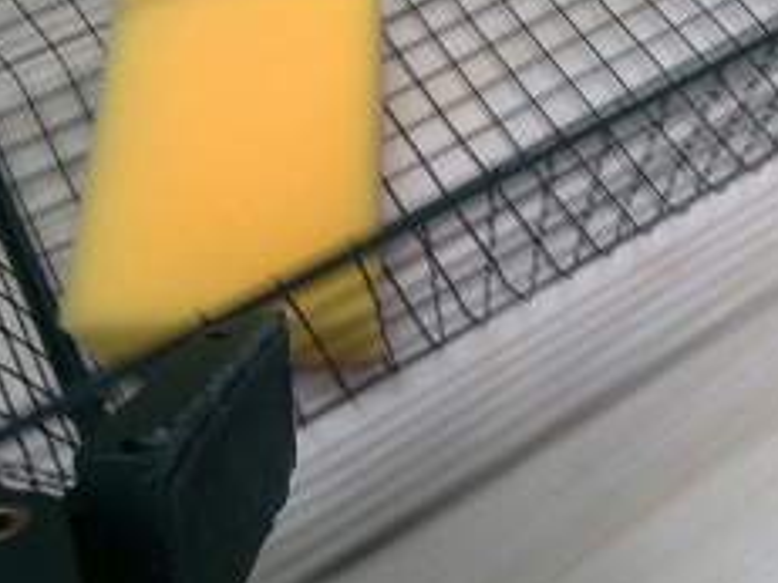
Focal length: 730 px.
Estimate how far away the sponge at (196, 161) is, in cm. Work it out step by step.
Physical size ≈ 7.0 cm
Edges: (89, 161), (378, 161)
Size in the image = 378 − 89 = 289 px
Depth = focal length × physical size ÷ size in the image = 730 × 7.0 ÷ 289 = 17.7 cm
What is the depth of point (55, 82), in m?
0.22
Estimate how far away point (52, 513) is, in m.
0.06
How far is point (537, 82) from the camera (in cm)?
22.7
